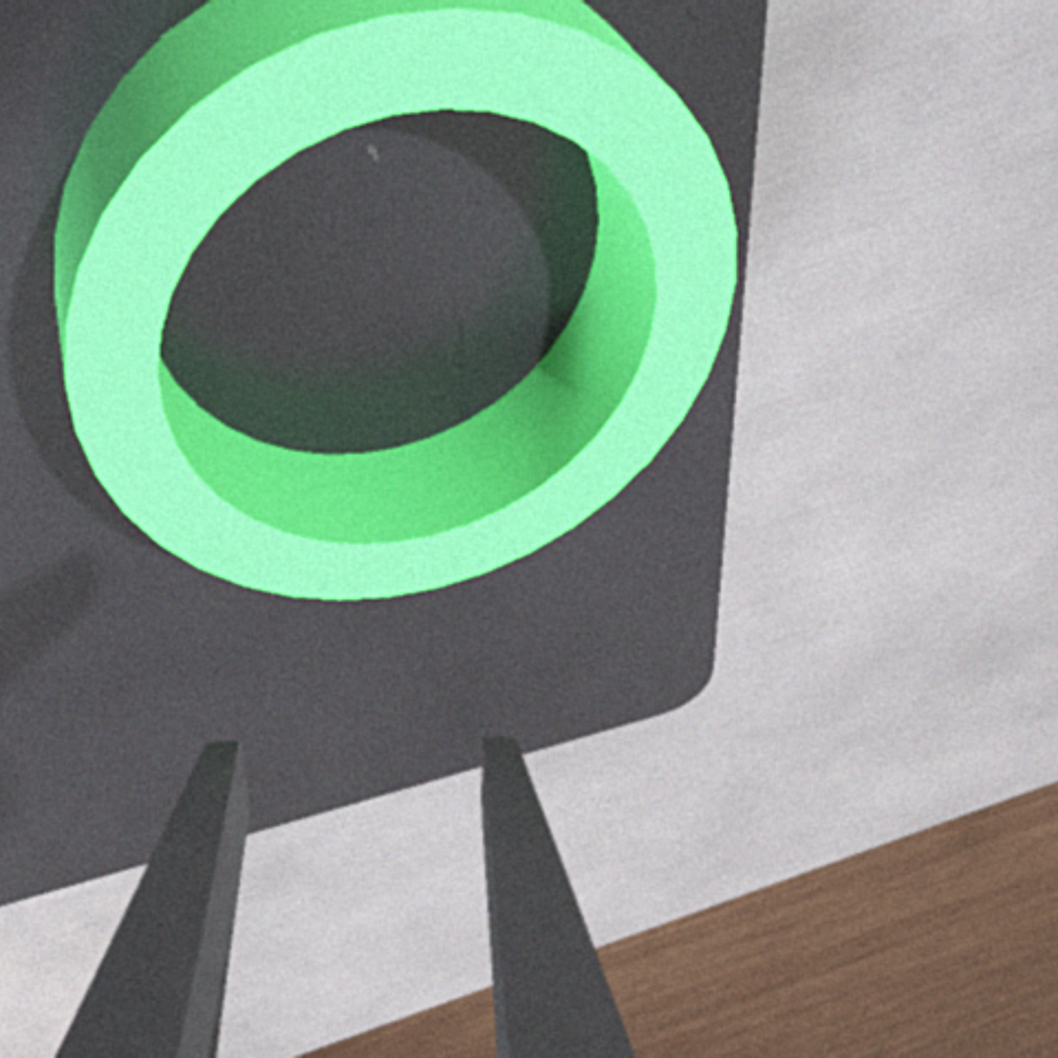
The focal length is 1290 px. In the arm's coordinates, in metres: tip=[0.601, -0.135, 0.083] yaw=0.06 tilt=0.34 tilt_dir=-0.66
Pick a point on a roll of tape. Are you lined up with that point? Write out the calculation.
Roll of tape: at (470, 472)
Spot straight below the gripper: (210, 251)
Gap right in the image ≈ 0.038 m
Gap up in the image ≈ -0.044 m
Image right, in the arm's axes = (cos(yaw), sin(yaw)) = (cos(0.06), sin(0.06)) = (0.998, 0.060)
Image up, in the arm's axes = (-sin(yaw), cos(yaw)) = (-0.060, 0.998)
Move = gap right × image right + gap up × image up = 0.038 × (0.998, 0.060) + (-0.044) × (-0.060, 0.998) = (0.041, -0.042) m
New position = tip + move = (0.601, -0.135) + (0.041, -0.042) = (0.642, -0.177) m
Length of the move = √(0.041² + (-0.042)²) = 0.059 m
Lined up (within 0.02 m)? 0.059 ≥ 0.02, so no
